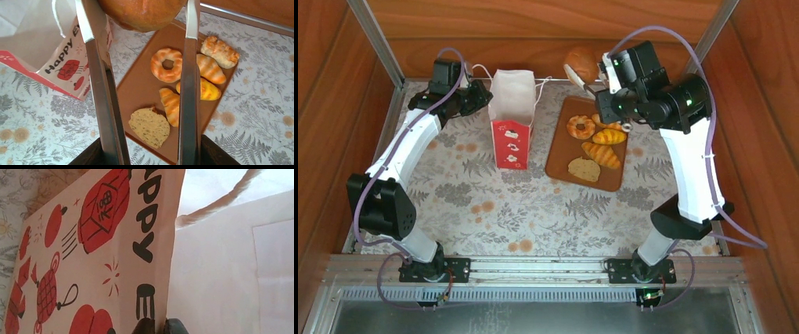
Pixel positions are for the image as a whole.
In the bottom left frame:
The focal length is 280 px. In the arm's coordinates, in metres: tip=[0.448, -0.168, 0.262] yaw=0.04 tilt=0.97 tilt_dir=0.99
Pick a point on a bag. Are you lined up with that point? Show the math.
Bag: at (240, 300)
Spot straight below the gripper: (86, 326)
Error right in the image ≈ 0.142 m
Error up in the image ≈ 0.016 m
Image right, in the arm's axes = (cos(yaw), sin(yaw)) = (cos(0.04), sin(0.04)) = (0.999, 0.040)
Image up, in the arm's axes = (-sin(yaw), cos(yaw)) = (-0.040, 0.999)
Move = error right × image right + error up × image up = 0.142 × (0.999, 0.040) + 0.016 × (-0.040, 0.999) = (0.141, 0.022) m
New position = tip + move = (0.448, -0.168) + (0.141, 0.022) = (0.589, -0.146) m
Length of the move = √(0.141² + 0.022²) = 0.143 m
Lined up (within 0.02 m)? 0.143 ≥ 0.02, so no
